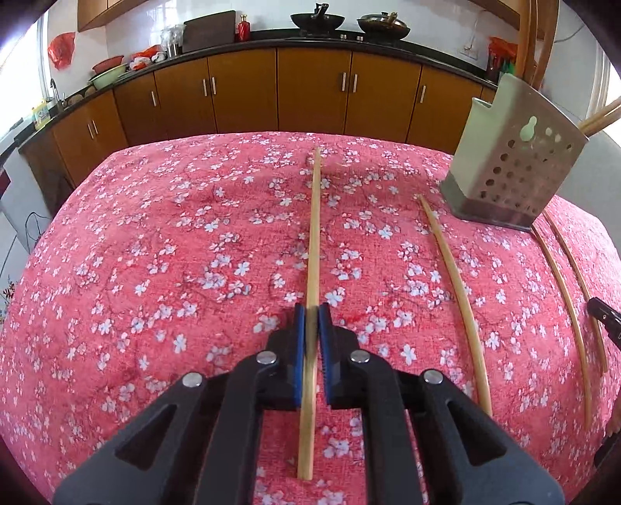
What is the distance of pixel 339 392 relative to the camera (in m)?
0.064

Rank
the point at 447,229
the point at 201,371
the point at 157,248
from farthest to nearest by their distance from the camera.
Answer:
the point at 447,229 > the point at 157,248 > the point at 201,371

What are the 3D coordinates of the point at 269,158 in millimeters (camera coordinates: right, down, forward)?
(-42, -102, 238)

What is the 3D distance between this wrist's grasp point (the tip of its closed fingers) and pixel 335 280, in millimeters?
30

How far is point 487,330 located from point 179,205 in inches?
10.39

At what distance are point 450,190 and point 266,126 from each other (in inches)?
51.96

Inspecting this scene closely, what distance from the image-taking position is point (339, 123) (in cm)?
123.1

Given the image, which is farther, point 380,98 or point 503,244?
point 380,98

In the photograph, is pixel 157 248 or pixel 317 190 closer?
pixel 157 248

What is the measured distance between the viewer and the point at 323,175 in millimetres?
220

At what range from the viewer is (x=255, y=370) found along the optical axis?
6.8 cm

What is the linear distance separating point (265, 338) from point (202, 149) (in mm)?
247

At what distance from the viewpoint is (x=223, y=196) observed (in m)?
0.195

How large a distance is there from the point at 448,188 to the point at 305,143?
6.66 inches

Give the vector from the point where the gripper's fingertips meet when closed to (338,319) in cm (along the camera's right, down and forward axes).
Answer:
(1.7, 0.3, 0.1)

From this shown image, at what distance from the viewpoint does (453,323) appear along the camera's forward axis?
12.9 centimetres

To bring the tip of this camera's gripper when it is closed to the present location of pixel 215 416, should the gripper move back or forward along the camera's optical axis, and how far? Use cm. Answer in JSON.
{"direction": "back", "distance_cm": 7.3}

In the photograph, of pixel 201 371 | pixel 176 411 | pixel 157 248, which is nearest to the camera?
pixel 176 411

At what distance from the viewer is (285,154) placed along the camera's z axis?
0.802ft

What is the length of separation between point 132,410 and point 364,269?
0.172 m

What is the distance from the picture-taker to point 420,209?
7.75 inches

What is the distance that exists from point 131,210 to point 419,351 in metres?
0.264

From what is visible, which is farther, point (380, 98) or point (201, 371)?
point (380, 98)

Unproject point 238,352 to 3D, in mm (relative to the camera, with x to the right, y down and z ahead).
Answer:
(-38, 52, 116)

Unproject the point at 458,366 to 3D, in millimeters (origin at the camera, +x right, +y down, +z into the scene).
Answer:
(90, 68, 111)

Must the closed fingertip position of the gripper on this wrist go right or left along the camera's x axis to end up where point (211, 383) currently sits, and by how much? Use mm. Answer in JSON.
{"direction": "left", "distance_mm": 32}

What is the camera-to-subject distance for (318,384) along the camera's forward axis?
0.109 meters
